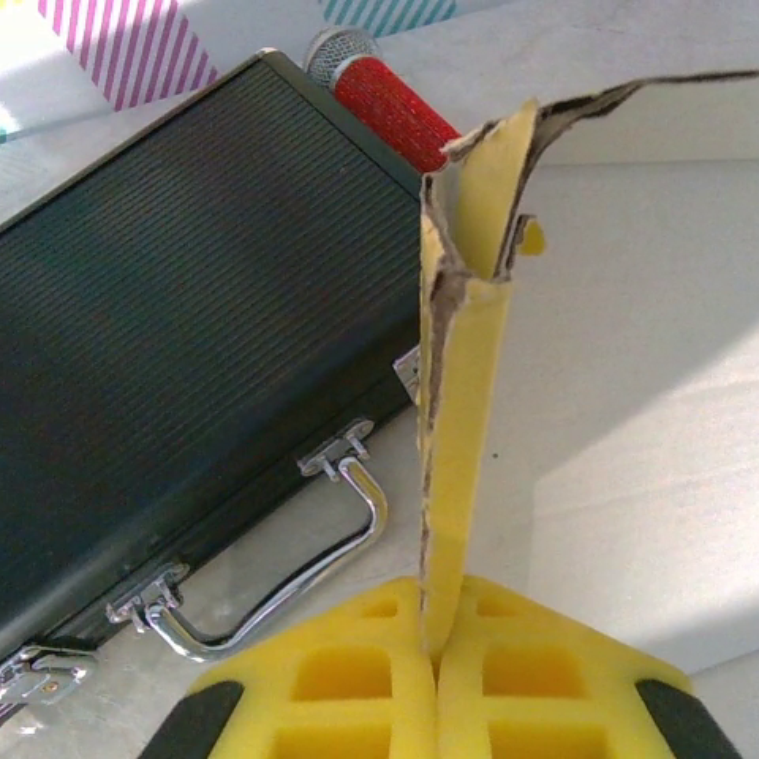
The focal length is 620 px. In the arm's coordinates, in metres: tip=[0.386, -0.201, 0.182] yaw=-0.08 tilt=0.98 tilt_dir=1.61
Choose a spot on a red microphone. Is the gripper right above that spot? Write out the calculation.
Red microphone: pixel (342, 59)
Going straight down, the gripper lands at: (500, 669)
Gap right in the image ~ -0.070 m
Gap up in the image ~ 0.312 m
Image right, in the arm's axes = (cos(yaw), sin(yaw)) = (cos(-0.08), sin(-0.08)) = (0.997, -0.080)
Image up, in the arm's axes = (-sin(yaw), cos(yaw)) = (0.080, 0.997)
Move = gap right * image right + gap up * image up = -0.070 * (0.997, -0.080) + 0.312 * (0.080, 0.997) = (-0.045, 0.317) m
Goal = tip + move = (0.386, -0.201) + (-0.045, 0.317) = (0.341, 0.116) m
Distance to move = sqrt((-0.045)**2 + 0.317**2) = 0.320 m
Lined up (within 0.02 m)? 0.320 >= 0.02, so no
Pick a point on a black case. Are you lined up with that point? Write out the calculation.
Black case: pixel (181, 323)
Going straight down, the gripper lands at: (500, 669)
Gap right in the image ~ -0.124 m
Gap up in the image ~ 0.133 m
Image right, in the arm's axes = (cos(yaw), sin(yaw)) = (cos(-0.08), sin(-0.08)) = (0.997, -0.080)
Image up, in the arm's axes = (-sin(yaw), cos(yaw)) = (0.080, 0.997)
Move = gap right * image right + gap up * image up = -0.124 * (0.997, -0.080) + 0.133 * (0.080, 0.997) = (-0.113, 0.143) m
Goal = tip + move = (0.386, -0.201) + (-0.113, 0.143) = (0.273, -0.058) m
Distance to move = sqrt((-0.113)**2 + 0.143**2) = 0.182 m
Lined up (within 0.02 m)? 0.182 >= 0.02, so no
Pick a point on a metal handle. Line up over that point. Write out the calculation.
Metal handle: pixel (187, 641)
Going straight down, the gripper lands at: (500, 669)
Gap right in the image ~ -0.129 m
Gap up in the image ~ 0.016 m
Image right, in the arm's axes = (cos(yaw), sin(yaw)) = (cos(-0.08), sin(-0.08)) = (0.997, -0.080)
Image up, in the arm's axes = (-sin(yaw), cos(yaw)) = (0.080, 0.997)
Move = gap right * image right + gap up * image up = -0.129 * (0.997, -0.080) + 0.016 * (0.080, 0.997) = (-0.127, 0.026) m
Goal = tip + move = (0.386, -0.201) + (-0.127, 0.026) = (0.259, -0.175) m
Distance to move = sqrt((-0.127)**2 + 0.026**2) = 0.130 m
Lined up already (within 0.02 m)? 0.130 >= 0.02, so no
